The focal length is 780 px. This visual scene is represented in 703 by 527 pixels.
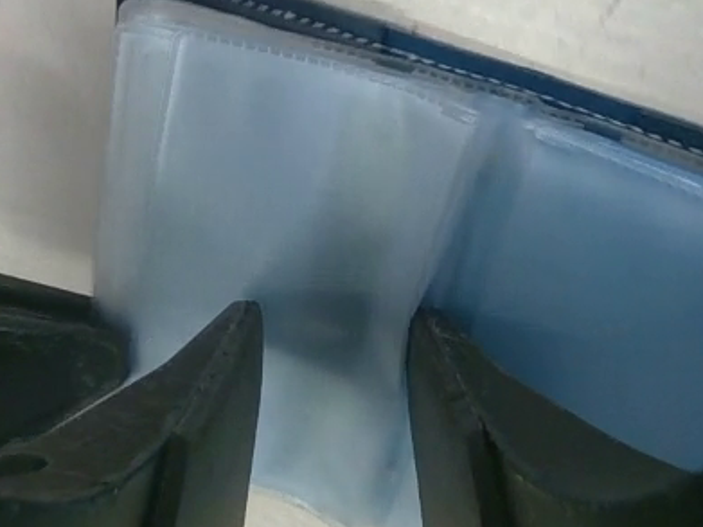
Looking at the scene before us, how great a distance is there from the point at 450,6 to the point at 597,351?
0.209 ft

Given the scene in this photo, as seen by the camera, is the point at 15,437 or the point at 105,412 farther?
the point at 15,437

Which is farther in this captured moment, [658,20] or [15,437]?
[15,437]

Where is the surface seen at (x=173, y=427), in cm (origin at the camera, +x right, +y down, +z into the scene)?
(-1.9, 1.8, 8.6)

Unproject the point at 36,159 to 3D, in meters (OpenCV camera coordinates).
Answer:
(-0.078, -0.026, 0.192)

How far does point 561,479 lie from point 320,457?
0.344ft

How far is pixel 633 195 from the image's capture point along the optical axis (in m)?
0.124

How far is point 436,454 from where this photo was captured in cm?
10.8

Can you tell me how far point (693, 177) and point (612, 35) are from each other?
2.5 cm

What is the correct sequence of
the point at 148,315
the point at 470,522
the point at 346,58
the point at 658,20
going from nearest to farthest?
1. the point at 470,522
2. the point at 658,20
3. the point at 346,58
4. the point at 148,315

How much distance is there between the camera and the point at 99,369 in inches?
6.01

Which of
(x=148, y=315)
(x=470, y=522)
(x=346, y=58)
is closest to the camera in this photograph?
(x=470, y=522)

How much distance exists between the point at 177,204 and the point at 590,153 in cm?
7.6

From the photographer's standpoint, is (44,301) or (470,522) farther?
(44,301)

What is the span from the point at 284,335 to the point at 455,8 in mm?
70

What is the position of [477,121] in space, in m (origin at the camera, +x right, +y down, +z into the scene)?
(0.021, -0.024, 0.130)

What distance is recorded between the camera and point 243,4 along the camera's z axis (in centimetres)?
14.9

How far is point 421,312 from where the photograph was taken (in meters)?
0.137

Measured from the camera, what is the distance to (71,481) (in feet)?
0.221

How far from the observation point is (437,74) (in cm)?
13.5

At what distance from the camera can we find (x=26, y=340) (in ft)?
0.456

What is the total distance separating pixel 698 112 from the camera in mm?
119

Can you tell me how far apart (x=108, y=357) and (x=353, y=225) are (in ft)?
0.180
